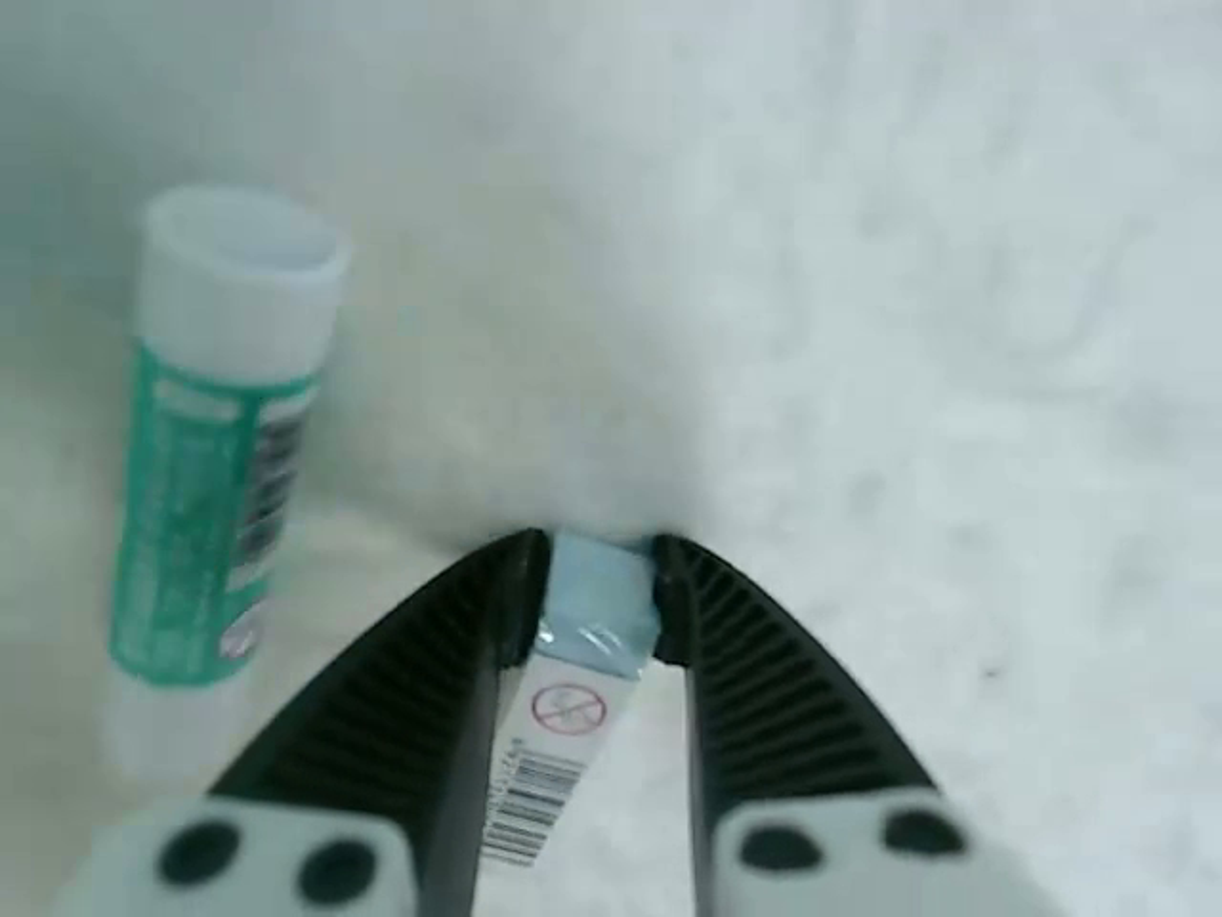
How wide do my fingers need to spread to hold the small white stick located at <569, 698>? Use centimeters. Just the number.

1.8

